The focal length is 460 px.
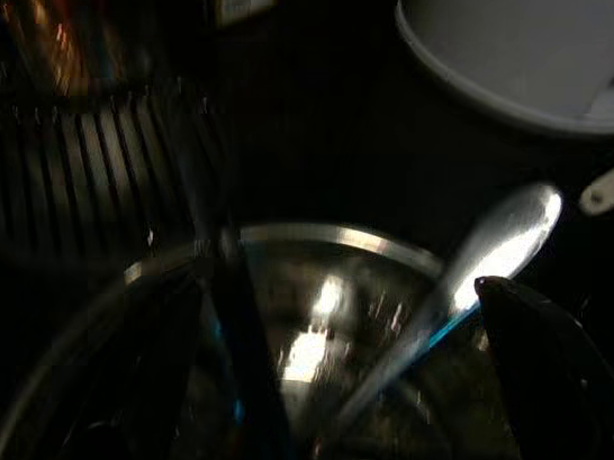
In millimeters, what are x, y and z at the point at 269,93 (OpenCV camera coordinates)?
(-25, -89, 301)

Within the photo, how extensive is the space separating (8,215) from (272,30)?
228 mm

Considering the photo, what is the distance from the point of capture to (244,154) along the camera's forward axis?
0.263m

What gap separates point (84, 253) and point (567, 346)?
19.5cm

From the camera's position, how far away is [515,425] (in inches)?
3.30

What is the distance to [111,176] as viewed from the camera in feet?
0.758

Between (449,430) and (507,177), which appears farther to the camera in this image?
(507,177)

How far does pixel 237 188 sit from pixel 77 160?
82 millimetres

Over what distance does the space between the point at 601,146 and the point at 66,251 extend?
33.0 cm

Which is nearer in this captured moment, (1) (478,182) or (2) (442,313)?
(2) (442,313)

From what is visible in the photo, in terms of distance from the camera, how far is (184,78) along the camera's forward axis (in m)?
0.275

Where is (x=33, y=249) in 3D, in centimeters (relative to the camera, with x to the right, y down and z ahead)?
(-12.3, 0.9, 20.3)

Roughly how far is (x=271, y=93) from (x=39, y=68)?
13.2cm

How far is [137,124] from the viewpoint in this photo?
25.0 cm

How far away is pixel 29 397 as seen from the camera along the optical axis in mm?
145

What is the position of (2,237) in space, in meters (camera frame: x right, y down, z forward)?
(-0.137, 0.004, 0.204)

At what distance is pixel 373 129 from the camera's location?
0.293m

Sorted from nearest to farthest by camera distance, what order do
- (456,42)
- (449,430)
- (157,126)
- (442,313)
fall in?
(442,313) < (449,430) < (157,126) < (456,42)

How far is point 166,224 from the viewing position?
0.220m

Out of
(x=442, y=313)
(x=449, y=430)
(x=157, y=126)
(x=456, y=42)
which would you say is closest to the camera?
(x=442, y=313)

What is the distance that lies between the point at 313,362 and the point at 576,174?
0.221m

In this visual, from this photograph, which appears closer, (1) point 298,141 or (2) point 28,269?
(2) point 28,269

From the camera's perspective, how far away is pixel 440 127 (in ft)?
0.993
